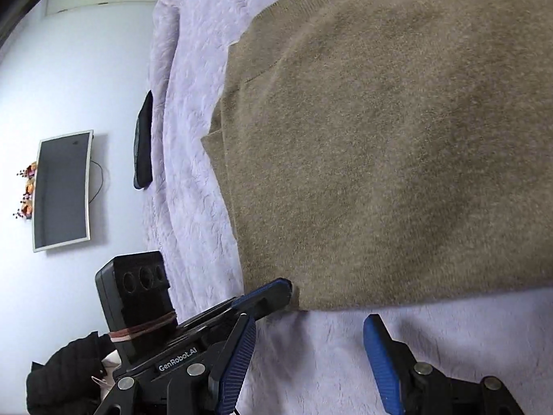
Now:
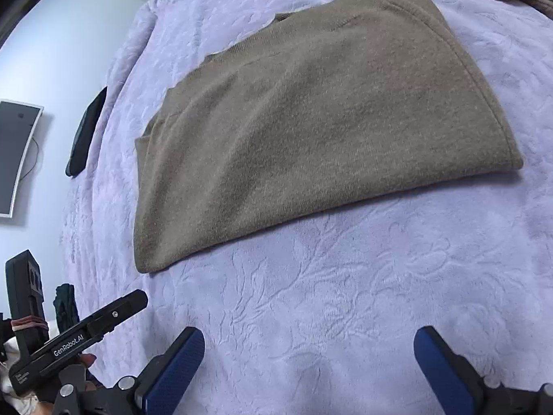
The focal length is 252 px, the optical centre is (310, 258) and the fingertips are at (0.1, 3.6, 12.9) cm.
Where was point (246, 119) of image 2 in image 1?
[412, 70]
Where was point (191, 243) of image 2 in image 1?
[341, 294]
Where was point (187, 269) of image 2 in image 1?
[333, 332]
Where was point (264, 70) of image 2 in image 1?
out of view
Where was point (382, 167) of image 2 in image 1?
out of view
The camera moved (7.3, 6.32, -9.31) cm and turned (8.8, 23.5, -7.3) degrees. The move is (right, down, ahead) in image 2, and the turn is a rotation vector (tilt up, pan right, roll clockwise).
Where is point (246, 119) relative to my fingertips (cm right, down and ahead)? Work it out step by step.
In image 1: (412, 70)
Lens distortion: too large to triangulate
Depth ≈ 19.0 cm
Right of the camera ≈ -5.6 cm
Down from the camera ≈ -12.1 cm
Offset = (right, down, depth) - fingertips = (-5.6, -12.1, 19.0) - (0.1, 3.6, 12.9) = (-5.7, -15.7, 6.1) cm
Would the fingertips close on that exact spot? no
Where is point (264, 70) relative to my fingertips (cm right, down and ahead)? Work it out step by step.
In image 1: out of view, so can't triangulate
Depth ≈ 19.3 cm
Right of the camera ≈ -4.5 cm
Down from the camera ≈ -18.4 cm
Offset = (right, down, depth) - fingertips = (-4.5, -18.4, 19.3) - (0.1, 3.6, 12.9) = (-4.6, -22.0, 6.4) cm
Would the fingertips close on that exact spot? no
